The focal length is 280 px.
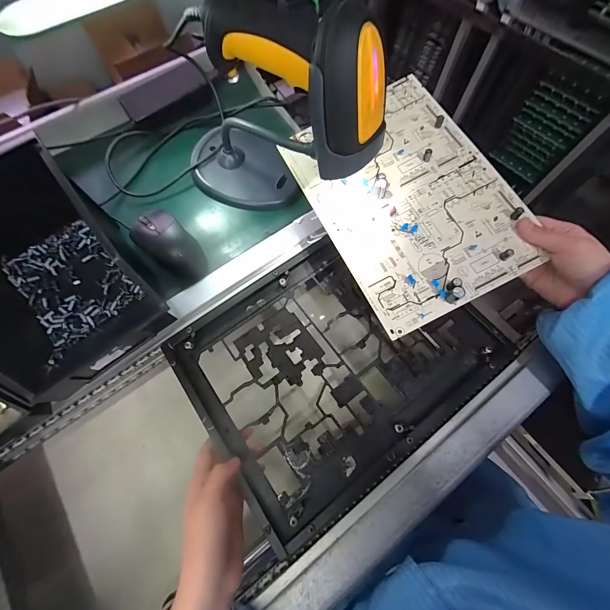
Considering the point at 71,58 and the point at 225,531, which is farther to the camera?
the point at 71,58

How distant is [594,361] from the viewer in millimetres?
263

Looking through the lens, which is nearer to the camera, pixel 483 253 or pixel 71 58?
pixel 483 253

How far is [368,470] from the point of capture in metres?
0.295

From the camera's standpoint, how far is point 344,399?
0.325m

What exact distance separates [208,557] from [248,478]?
0.074 m

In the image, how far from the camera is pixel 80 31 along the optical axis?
1251 mm

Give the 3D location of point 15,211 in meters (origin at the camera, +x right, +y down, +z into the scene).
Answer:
(-0.393, -0.127, 0.383)

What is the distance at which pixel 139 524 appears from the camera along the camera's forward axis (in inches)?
14.89

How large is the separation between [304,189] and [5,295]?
1.236 feet

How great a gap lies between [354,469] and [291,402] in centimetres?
14.7

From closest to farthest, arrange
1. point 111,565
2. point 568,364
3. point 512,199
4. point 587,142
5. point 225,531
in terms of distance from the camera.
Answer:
point 225,531, point 568,364, point 512,199, point 111,565, point 587,142

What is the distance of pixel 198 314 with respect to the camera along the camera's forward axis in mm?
361

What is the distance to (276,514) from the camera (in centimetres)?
28.4

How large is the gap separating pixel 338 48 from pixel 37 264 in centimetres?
42.5

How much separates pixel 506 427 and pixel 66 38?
2062mm

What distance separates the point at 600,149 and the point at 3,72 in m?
2.109

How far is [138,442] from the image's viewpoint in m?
0.409

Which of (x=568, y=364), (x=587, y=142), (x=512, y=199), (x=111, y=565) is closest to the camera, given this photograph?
(x=568, y=364)

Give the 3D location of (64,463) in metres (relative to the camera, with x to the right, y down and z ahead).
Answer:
(-0.334, 0.221, 0.393)

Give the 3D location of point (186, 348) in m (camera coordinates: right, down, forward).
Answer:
(-0.142, 0.053, 0.340)

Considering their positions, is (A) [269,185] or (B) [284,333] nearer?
(B) [284,333]

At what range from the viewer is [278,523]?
279mm
